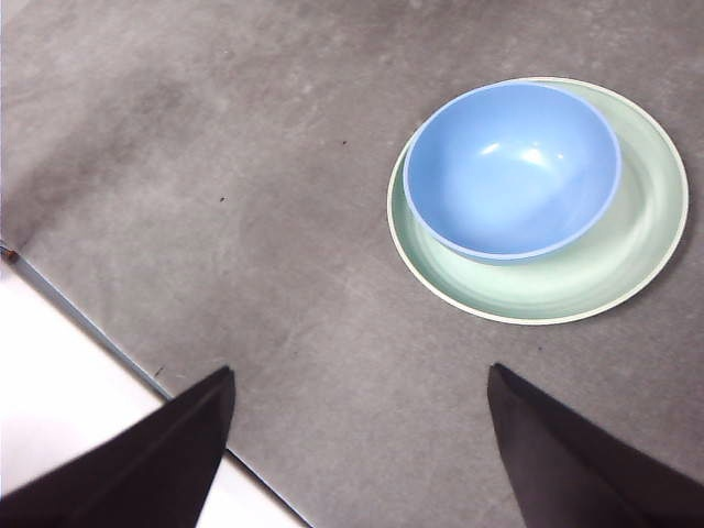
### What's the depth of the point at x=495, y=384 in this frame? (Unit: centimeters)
It's roughly 11.6cm from the lens.

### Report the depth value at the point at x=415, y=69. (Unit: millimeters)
Roughly 453mm from the viewpoint.

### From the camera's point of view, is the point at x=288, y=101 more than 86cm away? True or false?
False.

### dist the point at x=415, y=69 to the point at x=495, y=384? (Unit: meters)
Close to 0.395m.

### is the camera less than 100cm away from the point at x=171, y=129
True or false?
True.

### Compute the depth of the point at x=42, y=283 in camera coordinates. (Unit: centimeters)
Roughly 46.1cm.

